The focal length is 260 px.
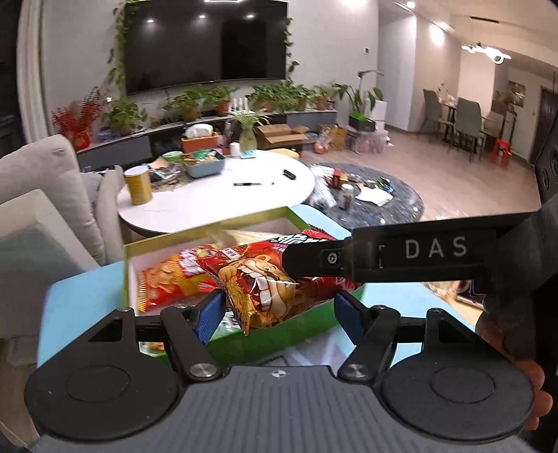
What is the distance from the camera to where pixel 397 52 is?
9.891 ft

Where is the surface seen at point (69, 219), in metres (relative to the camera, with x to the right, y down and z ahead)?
(-0.425, -0.030, 0.401)

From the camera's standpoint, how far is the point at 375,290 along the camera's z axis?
362 mm

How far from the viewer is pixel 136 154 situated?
1887 mm

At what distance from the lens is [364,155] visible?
8.543ft

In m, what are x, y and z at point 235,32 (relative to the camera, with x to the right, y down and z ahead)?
(-0.404, -1.867, 1.868)

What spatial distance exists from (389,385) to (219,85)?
8.441ft

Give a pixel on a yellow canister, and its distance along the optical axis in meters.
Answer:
(138, 185), 0.753 meters

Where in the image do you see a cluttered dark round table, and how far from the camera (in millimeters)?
(390, 211), 924 millimeters

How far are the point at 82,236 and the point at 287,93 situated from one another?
2442 millimetres

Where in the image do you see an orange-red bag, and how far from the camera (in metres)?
[167,279], 0.316 metres

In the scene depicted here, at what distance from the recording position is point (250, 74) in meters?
2.177

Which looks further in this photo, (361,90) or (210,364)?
(361,90)

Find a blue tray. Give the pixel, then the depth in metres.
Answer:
[204,164], 0.936 metres

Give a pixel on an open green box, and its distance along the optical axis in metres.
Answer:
(303, 328), 0.278 metres

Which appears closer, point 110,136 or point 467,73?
point 110,136

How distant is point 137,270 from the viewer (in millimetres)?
357

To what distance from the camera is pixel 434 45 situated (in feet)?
9.700

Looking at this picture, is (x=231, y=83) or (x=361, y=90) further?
(x=361, y=90)

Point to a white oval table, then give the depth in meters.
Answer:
(223, 199), 0.807 meters

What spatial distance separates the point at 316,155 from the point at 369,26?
210.2cm

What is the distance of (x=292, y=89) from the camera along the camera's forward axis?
7.838 feet

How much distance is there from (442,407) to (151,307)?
0.332 metres
